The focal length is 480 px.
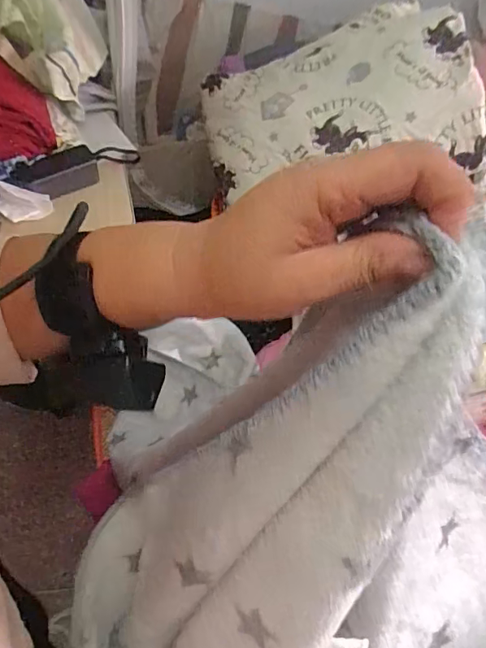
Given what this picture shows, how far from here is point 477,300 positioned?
0.675 ft

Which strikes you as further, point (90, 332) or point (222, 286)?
point (90, 332)

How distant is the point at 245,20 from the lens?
1174mm

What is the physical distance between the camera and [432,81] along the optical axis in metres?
0.868

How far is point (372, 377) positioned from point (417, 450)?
39mm

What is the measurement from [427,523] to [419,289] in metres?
0.285

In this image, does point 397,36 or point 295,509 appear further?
point 397,36

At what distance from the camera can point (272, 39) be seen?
48.02 inches

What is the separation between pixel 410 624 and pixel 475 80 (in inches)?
31.07

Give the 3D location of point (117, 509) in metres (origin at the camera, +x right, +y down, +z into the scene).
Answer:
(-0.116, 0.172, 0.419)

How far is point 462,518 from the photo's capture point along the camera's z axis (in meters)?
0.464

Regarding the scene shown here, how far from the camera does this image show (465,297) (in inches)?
7.89

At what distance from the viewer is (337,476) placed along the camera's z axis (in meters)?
0.245

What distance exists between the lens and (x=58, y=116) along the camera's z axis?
2.997 ft

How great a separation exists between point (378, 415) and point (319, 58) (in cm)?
86.2

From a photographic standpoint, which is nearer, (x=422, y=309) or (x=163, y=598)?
(x=422, y=309)

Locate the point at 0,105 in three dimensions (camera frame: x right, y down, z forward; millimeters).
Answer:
(-382, -337, 759)

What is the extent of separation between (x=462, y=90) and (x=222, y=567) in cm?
83.7

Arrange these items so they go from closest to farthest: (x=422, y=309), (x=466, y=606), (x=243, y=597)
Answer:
(x=422, y=309)
(x=243, y=597)
(x=466, y=606)

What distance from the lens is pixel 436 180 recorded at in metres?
0.190

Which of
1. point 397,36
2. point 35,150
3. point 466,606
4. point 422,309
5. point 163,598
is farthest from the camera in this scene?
point 397,36

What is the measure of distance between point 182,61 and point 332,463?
109.4 centimetres

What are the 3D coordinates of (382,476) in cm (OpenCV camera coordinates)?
(6.5, 7.3, 23.1)
